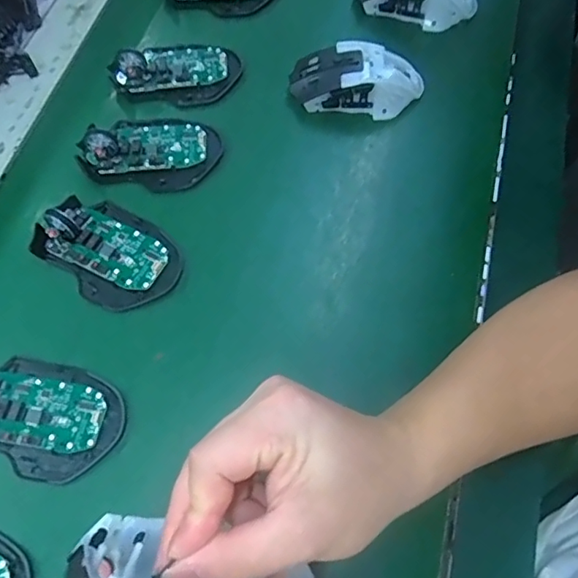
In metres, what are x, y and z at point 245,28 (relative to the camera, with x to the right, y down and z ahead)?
(-0.043, -0.254, 0.526)

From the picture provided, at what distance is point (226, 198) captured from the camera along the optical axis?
44.4 cm

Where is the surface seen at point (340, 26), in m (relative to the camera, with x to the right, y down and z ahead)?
(0.051, -0.255, 0.525)

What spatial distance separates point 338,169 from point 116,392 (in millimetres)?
248

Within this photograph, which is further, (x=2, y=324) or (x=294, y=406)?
(x=2, y=324)

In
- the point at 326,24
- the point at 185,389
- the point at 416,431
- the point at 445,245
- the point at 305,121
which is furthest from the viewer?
the point at 326,24

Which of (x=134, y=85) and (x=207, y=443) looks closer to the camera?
(x=207, y=443)

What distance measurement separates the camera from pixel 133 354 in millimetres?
382

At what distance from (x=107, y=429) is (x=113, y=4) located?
42.4cm

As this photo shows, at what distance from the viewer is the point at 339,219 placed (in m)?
0.43

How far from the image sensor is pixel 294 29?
0.53m

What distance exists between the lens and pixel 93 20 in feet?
1.75

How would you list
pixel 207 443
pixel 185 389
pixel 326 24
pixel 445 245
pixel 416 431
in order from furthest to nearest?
pixel 326 24 > pixel 445 245 > pixel 185 389 > pixel 416 431 > pixel 207 443

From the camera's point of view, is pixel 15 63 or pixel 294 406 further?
pixel 15 63

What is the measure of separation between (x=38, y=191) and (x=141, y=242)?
0.11 m

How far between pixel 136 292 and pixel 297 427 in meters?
0.21

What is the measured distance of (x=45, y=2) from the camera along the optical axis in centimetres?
54.3

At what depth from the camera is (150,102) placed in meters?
0.48

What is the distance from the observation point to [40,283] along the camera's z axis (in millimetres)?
412

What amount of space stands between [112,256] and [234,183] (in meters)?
0.12

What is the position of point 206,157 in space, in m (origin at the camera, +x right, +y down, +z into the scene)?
(-0.069, -0.110, 0.452)

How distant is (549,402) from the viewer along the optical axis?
0.29 m

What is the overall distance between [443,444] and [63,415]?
24.8 cm
